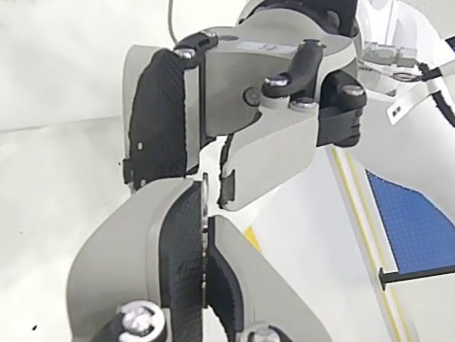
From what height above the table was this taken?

0.218 metres

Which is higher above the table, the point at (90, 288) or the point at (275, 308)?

the point at (275, 308)

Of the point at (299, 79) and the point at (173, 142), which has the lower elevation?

the point at (173, 142)

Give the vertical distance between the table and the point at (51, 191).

0.000 metres

